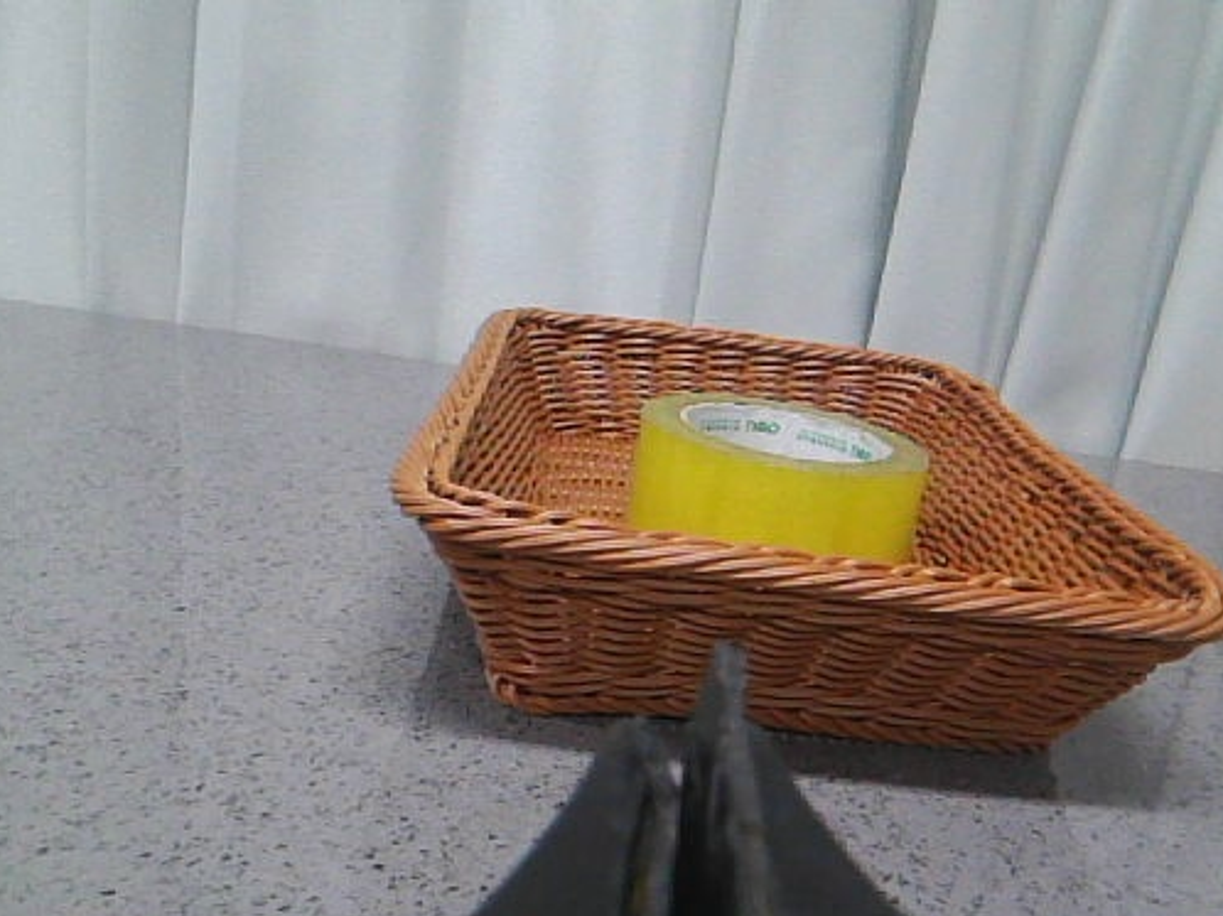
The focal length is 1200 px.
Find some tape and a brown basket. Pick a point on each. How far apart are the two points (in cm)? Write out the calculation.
Tape: pixel (730, 467), depth ≈ 40.6 cm
Brown basket: pixel (1047, 595), depth ≈ 31.5 cm
Difference in the image plane ≈ 8.9 cm
Depth difference = 40.6 - 31.5 = 9.1 cm
Total distance = sqrt(difference in the image plane^2 + depth difference^2) = sqrt(8.9^2 + 9.1^2) = 12.7 cm
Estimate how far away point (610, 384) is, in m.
0.606
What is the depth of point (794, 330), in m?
0.775
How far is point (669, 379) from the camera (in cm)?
60.9
